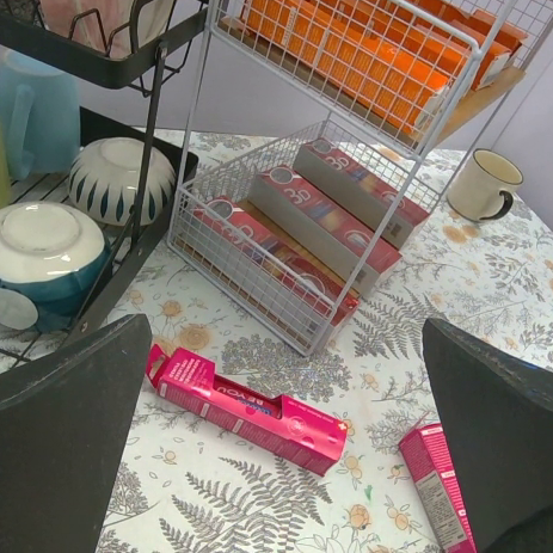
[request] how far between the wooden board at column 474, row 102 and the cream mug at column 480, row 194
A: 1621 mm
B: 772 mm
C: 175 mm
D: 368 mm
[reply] D
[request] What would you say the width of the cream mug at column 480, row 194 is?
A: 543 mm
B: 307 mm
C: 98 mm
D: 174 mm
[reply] C
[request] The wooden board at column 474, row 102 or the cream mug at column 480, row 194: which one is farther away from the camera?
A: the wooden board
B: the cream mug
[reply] B
